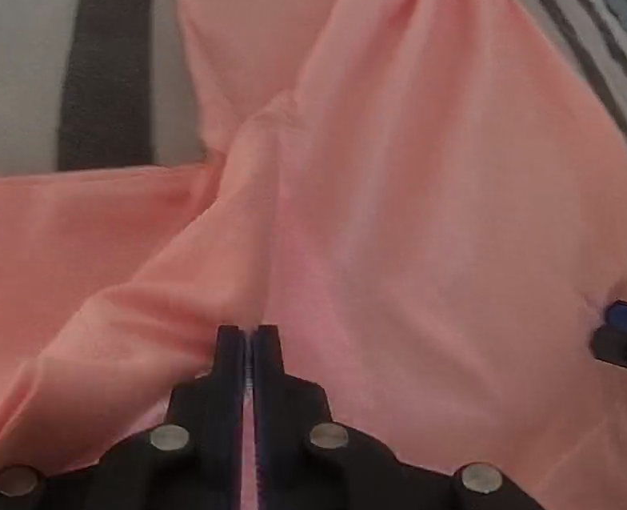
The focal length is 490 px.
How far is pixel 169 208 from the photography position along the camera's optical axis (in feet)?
0.611

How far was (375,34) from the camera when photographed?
0.872 ft

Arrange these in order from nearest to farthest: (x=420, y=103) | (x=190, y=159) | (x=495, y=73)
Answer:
(x=190, y=159), (x=420, y=103), (x=495, y=73)

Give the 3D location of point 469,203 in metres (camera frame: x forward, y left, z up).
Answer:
(0.229, -0.076, 0.023)

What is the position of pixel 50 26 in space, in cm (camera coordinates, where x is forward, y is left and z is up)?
(20.1, 13.0, 11.3)

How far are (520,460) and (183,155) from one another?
0.195m

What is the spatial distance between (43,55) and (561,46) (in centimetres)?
42.3

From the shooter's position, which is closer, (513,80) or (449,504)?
(449,504)

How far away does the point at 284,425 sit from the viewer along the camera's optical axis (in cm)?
8.4

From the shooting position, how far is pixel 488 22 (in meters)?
0.314

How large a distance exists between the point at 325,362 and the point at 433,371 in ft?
0.150

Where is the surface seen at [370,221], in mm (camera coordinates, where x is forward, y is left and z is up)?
(203, -24, 14)

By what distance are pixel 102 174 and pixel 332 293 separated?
0.333ft

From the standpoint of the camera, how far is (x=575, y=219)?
0.257 metres

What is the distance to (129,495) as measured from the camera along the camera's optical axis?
0.061 meters

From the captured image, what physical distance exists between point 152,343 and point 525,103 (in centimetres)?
26.9

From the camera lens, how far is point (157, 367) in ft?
0.420

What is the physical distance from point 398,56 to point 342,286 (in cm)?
14.9

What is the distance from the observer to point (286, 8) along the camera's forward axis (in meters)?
0.257

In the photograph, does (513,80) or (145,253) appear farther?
(513,80)

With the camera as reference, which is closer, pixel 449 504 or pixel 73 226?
pixel 449 504

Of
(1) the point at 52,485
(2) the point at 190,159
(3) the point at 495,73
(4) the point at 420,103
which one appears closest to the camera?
(1) the point at 52,485

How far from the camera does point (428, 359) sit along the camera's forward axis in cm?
18.7
